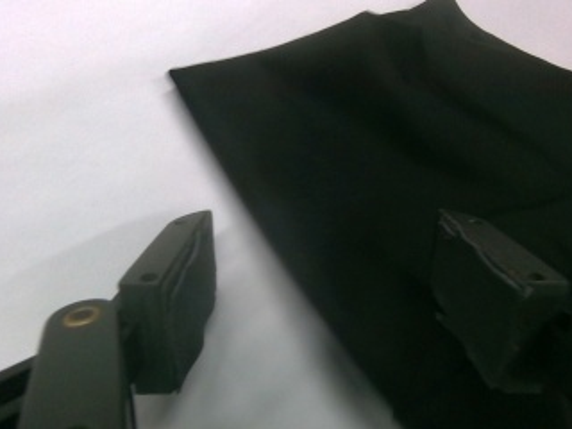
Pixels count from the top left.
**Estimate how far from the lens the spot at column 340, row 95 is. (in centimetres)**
Maybe 16.0 cm.

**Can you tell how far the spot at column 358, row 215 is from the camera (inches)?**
The spot at column 358, row 215 sits about 5.0 in away.

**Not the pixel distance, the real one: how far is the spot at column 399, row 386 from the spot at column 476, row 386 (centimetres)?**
roughly 2.1 cm

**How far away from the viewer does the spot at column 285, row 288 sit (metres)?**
Close to 0.102 m.

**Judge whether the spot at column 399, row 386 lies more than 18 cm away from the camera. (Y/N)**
N

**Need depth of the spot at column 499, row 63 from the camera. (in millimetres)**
Maybe 189 mm.

